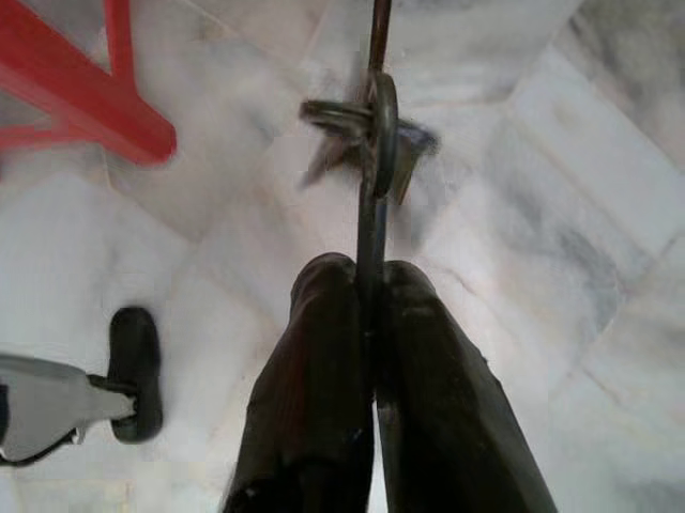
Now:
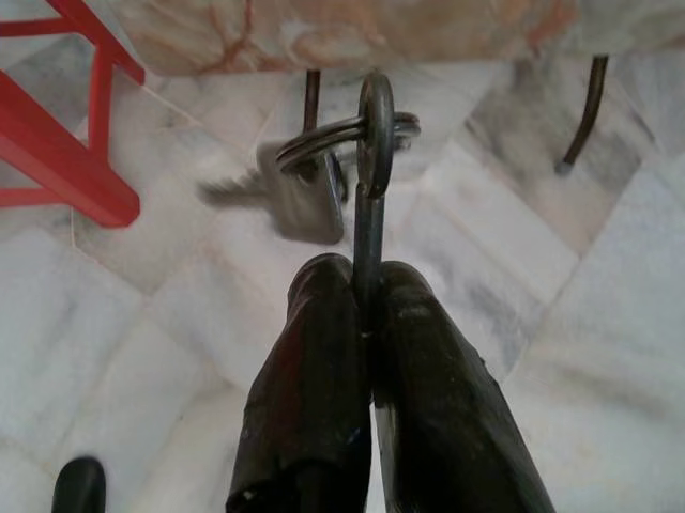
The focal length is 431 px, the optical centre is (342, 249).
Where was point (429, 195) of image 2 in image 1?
[518, 120]
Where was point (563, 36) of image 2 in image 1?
out of view
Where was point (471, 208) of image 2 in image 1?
[569, 137]
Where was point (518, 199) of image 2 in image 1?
[630, 123]
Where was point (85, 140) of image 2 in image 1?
[105, 62]
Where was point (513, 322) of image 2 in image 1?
[610, 275]
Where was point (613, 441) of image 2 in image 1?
out of view
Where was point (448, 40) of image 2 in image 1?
out of view
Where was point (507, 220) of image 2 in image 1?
[614, 151]
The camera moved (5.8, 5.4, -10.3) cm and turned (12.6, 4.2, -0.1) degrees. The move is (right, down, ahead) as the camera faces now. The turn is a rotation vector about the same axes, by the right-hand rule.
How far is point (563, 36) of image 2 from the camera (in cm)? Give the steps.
Same point in image 1: out of view, so can't triangulate
Estimated depth ≈ 56.1 cm
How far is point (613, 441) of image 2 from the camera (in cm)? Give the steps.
Same point in image 1: out of view, so can't triangulate
Estimated depth ≈ 69.7 cm
